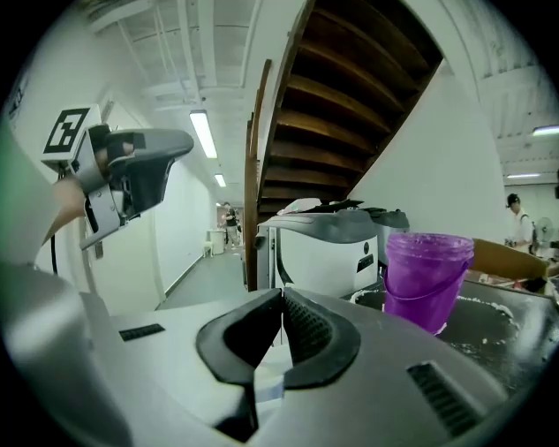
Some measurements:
**Can you tell how far the surface at (225, 140) is from the camera?
Options: 2.19 metres | 3.19 metres | 1.51 metres**
2.19 metres

**Can you tell how far the surface at (359, 298) is from the camera?
Options: 0.28 metres | 0.42 metres**
0.28 metres

**Can you tell how far the surface at (292, 211) is from the camera?
Options: 0.76 metres | 1.50 metres**
0.76 metres

